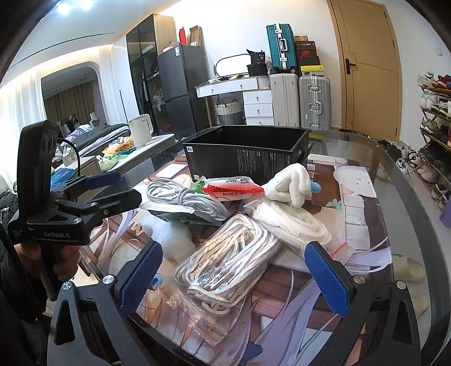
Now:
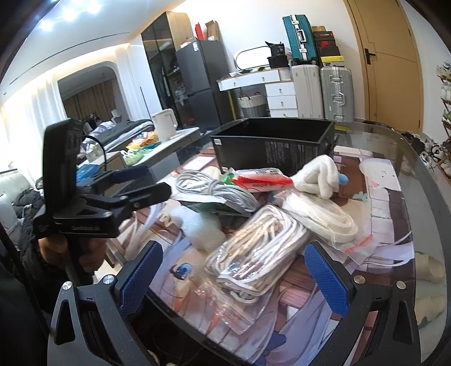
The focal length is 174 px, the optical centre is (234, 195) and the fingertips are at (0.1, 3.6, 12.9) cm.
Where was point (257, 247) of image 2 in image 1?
[227, 257]
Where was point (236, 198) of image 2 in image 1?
[206, 206]
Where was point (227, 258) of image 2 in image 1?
[197, 268]
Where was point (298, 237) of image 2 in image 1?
[269, 246]
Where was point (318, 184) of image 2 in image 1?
[290, 193]
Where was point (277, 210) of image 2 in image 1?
[248, 219]
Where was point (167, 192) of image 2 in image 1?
[137, 200]
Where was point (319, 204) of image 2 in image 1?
[290, 213]
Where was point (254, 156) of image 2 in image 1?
[226, 164]
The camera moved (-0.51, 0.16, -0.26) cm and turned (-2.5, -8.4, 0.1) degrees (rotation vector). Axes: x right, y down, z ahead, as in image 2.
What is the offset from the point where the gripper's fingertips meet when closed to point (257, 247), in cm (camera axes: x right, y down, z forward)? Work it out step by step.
In image 1: (227, 257)
Lens distortion: small
With the camera's turn undone = (227, 257) rotated by (2.5, 8.4, -0.1) degrees = (253, 249)
Parallax in x = 253 - 257 = -4 px, too small to triangulate
Depth by eye ~ 14.4 cm
Right of the camera ~ 2.0 cm
Down from the camera ~ 4.5 cm
Offset = (right, down, depth) - fingertips = (2.0, 4.5, 14.4) - (0.1, 3.6, 12.9) = (1.9, 0.9, 1.5) cm
Between the fingers? maybe
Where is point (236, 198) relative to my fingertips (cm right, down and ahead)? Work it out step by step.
In image 1: (206, 206)
Lens distortion: small
With the camera's turn undone = (206, 206) rotated by (2.5, 8.4, -0.1) degrees = (232, 198)
Parallax in x = 232 - 236 = -4 px, too small to triangulate
Depth by eye ~ 18.5 cm
Right of the camera = (x - centre x) * depth / focal length = (236 - 234) * 18.5 / 174 = 0.2 cm
Down from the camera = (y - centre y) * depth / focal length = (198 - 195) * 18.5 / 174 = 0.3 cm
Offset = (right, down, depth) - fingertips = (0.2, 0.3, 18.5) - (0.1, 3.6, 12.9) = (0.1, -3.3, 5.6) cm
Between the fingers? no
